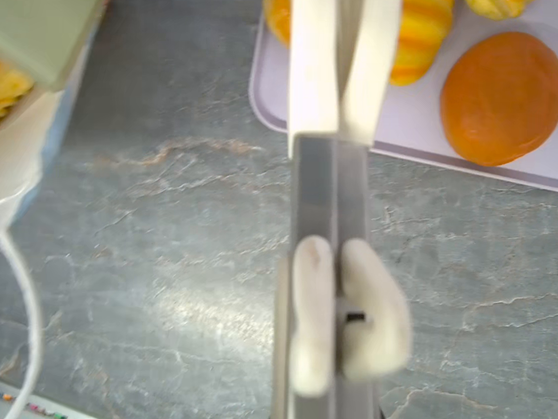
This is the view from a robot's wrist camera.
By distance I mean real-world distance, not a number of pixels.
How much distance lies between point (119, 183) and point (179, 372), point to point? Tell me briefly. ~18.9 cm
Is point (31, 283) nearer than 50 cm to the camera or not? Yes.
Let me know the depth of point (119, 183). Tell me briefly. Around 36.3 cm.
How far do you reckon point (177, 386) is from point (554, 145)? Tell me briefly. Approximately 41.8 cm.
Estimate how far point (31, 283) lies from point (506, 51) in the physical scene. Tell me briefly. Just about 49.1 cm.
